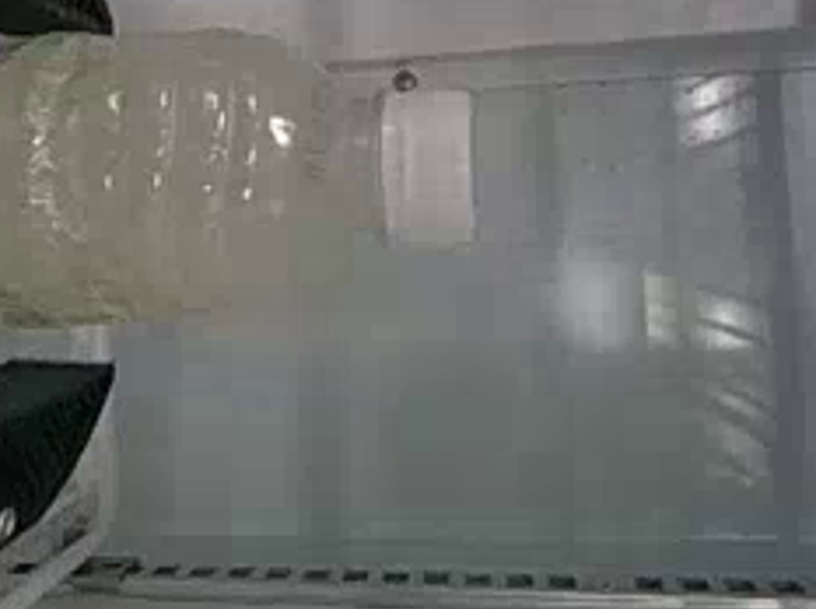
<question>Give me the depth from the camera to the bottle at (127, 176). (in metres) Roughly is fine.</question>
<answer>0.15 m</answer>
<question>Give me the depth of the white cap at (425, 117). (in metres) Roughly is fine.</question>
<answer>0.14 m</answer>
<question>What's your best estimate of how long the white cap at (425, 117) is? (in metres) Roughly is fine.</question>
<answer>0.03 m</answer>
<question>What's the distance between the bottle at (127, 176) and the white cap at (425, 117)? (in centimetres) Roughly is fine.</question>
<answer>6 cm</answer>
